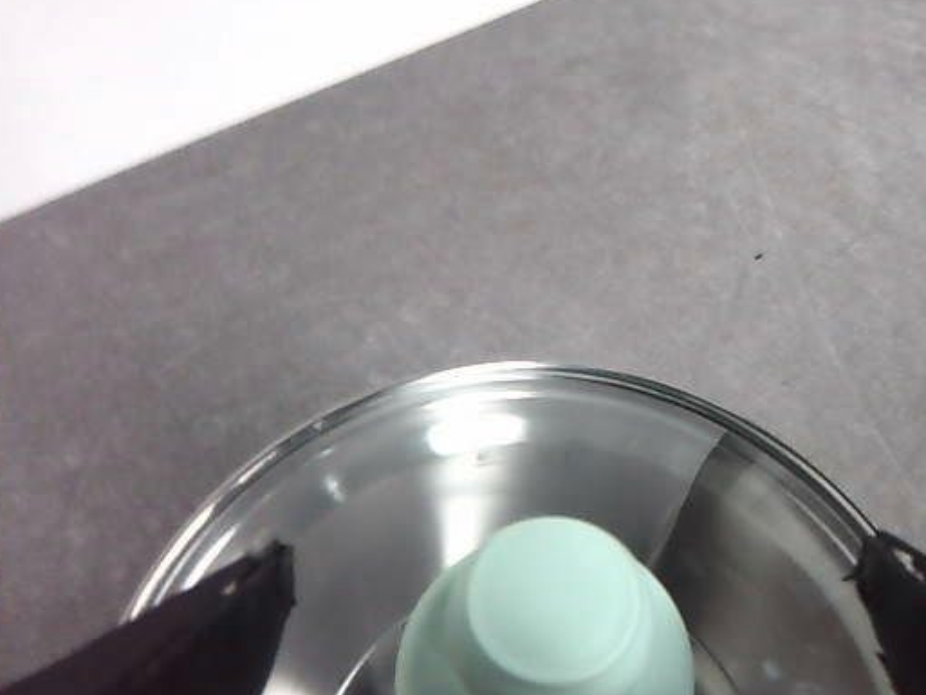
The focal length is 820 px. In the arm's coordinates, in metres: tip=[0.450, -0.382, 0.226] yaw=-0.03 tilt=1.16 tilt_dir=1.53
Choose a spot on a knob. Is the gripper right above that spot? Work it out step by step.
Knob: at (547, 663)
Where the gripper would land: (585, 572)
Error right in the picture ≈ -0.006 m
Error up in the picture ≈ -0.013 m
Picture right, in the arm's axes = (cos(yaw), sin(yaw)) = (cos(-0.03), sin(-0.03)) = (1.000, -0.030)
Picture up, in the arm's axes = (-sin(yaw), cos(yaw)) = (0.030, 1.000)
Move = error right · picture right + error up · picture up = -0.006 · (1.000, -0.030) + (-0.013) · (0.030, 1.000) = (-0.006, -0.013) m
Goal = tip + move = (0.450, -0.382) + (-0.006, -0.013) = (0.444, -0.395) m
Distance to move = √((-0.006)² + (-0.013)²) = 0.014 m
Lined up (within 0.02 m)? 0.014 < 0.02, so yes
